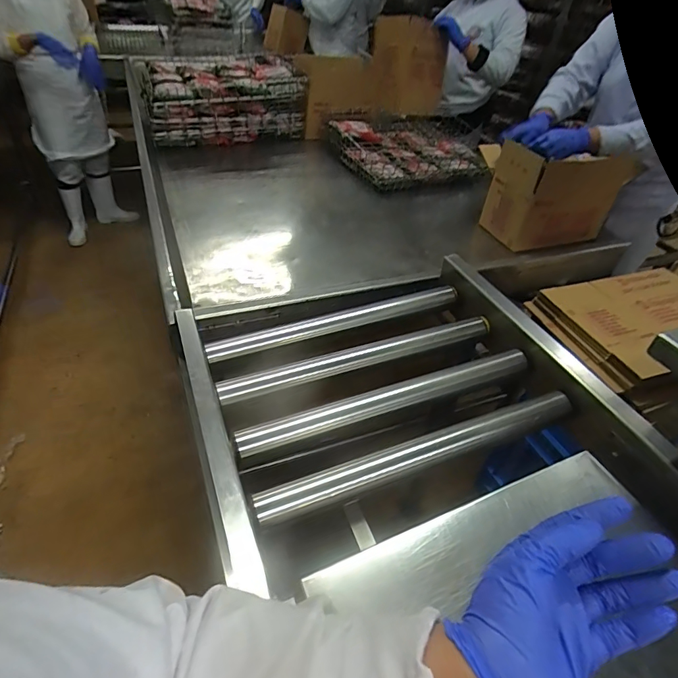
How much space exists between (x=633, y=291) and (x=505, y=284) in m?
0.305

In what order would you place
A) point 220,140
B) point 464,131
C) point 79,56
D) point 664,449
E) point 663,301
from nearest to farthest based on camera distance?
point 664,449
point 663,301
point 220,140
point 464,131
point 79,56

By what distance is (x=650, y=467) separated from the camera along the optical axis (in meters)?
0.564

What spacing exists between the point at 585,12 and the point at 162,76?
154.8 cm

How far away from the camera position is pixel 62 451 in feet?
5.113

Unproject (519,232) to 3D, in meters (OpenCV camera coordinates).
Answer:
(0.431, -0.255, 1.041)

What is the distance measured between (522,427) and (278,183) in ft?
3.293

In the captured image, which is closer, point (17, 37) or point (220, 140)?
point (220, 140)

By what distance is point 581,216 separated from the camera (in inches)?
40.83

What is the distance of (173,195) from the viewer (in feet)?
4.011

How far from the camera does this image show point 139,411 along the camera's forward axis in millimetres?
1732

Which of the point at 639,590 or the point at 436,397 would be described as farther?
the point at 436,397

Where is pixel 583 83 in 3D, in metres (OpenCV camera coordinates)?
(0.625, -0.652, 1.115)

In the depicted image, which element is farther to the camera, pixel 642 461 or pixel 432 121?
pixel 432 121

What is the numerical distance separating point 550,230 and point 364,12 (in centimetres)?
203.5

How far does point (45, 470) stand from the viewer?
4.888 feet

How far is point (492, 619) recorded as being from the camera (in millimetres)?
237

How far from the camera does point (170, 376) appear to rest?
180.7cm

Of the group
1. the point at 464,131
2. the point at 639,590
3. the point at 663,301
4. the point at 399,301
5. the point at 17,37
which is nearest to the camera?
the point at 639,590

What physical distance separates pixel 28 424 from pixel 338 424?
146.6 centimetres

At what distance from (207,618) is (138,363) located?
5.776ft

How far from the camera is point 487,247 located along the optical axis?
1144 millimetres

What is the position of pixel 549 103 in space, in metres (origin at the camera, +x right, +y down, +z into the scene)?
(0.530, -0.593, 1.096)
